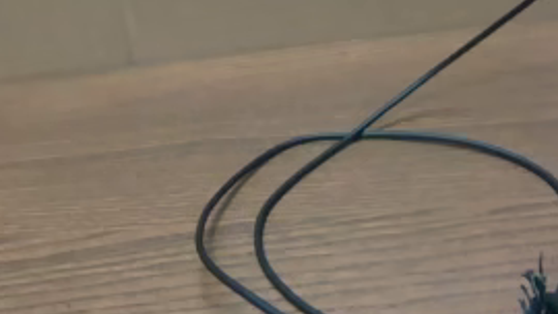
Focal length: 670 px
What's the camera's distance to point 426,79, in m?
About 0.51 m.
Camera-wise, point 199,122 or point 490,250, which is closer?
That would be point 490,250.
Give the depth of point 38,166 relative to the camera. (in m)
Estimated at 0.50 m.
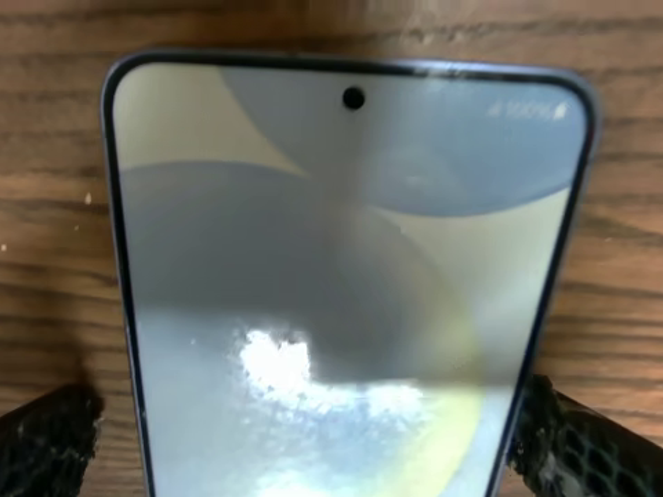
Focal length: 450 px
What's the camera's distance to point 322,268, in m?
About 0.08 m.
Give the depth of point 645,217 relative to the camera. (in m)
Estimated at 0.08 m.
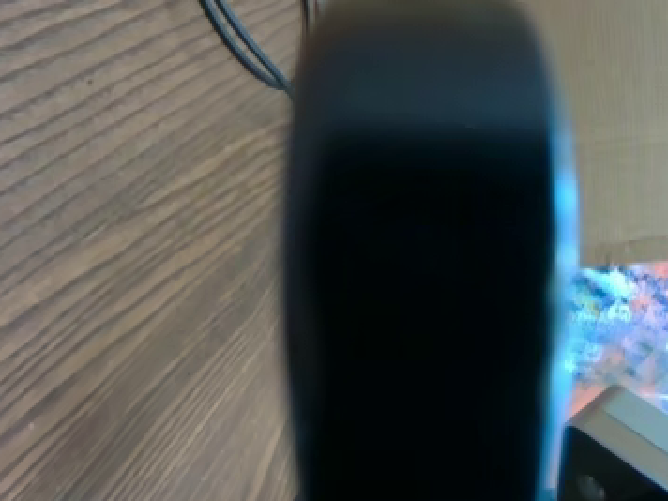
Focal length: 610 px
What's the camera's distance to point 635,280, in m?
About 0.96 m.
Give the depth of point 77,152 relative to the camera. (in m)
Estimated at 0.25 m.
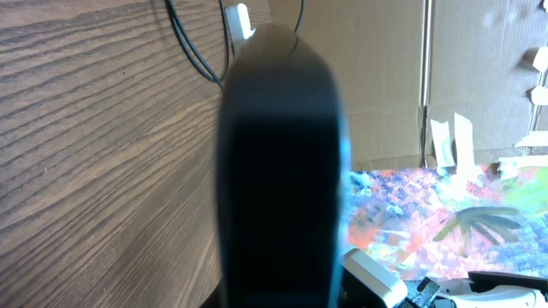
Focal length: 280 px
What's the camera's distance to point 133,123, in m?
About 0.24 m.
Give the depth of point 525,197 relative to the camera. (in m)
Estimated at 0.93 m.
